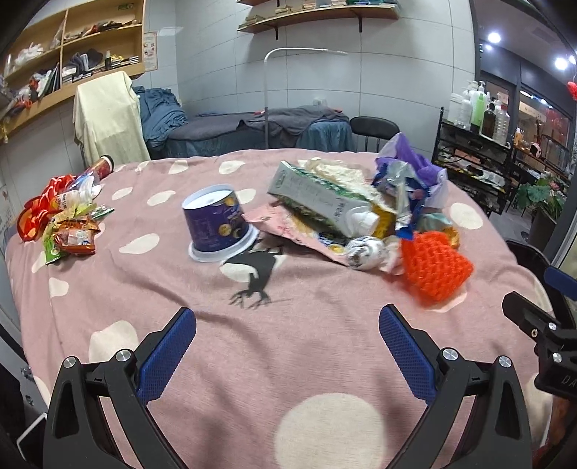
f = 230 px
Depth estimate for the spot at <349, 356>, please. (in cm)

Around 13 centimetres.

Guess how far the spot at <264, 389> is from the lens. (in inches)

5 inches, roughly.

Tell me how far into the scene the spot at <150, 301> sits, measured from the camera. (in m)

0.19 metres.

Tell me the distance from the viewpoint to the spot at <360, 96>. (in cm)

It's roughly 124 centimetres from the lens.

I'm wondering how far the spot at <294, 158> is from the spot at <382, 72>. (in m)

It comes to 1.15 metres.

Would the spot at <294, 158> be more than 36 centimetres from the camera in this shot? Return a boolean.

true

